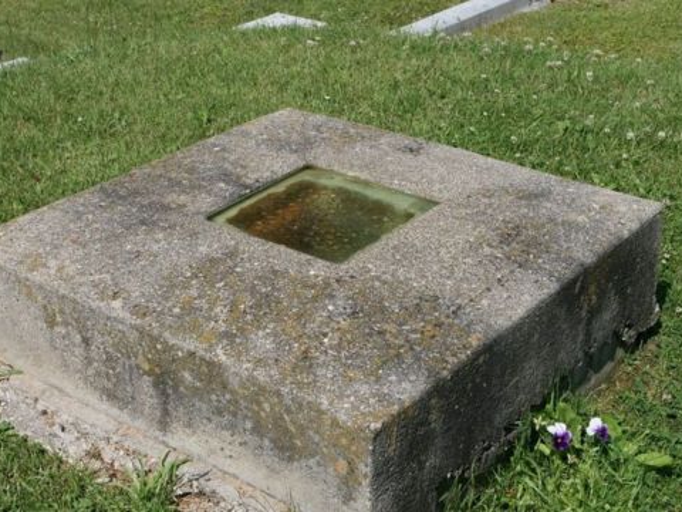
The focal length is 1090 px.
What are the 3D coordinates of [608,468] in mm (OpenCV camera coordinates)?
(798, 633, 3239)

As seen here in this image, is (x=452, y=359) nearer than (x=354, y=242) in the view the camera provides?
Yes

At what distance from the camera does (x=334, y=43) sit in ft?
24.3

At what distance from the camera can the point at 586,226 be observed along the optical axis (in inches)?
143

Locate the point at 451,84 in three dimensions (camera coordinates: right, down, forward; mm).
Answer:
(655, -1018, 6457)

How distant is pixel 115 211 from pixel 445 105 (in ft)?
9.36

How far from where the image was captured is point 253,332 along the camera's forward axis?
3.04 m

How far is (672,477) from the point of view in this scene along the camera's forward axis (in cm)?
335

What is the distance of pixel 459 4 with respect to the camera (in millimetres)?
8982

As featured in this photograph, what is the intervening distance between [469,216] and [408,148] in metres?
0.73

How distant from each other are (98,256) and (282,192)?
0.80m

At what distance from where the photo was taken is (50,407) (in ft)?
11.4

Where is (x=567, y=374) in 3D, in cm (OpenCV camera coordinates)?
(73, 38, 351)

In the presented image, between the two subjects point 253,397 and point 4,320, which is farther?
point 4,320

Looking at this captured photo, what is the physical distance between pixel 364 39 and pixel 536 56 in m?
1.22

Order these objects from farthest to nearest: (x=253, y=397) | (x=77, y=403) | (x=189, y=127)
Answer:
(x=189, y=127) → (x=77, y=403) → (x=253, y=397)

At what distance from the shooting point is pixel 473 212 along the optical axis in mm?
3704

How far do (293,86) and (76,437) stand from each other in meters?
3.54

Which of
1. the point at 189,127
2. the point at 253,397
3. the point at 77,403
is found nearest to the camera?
the point at 253,397

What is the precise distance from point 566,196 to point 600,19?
5455 millimetres

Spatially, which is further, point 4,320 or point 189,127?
point 189,127

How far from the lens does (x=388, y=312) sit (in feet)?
10.2

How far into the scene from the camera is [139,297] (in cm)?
321
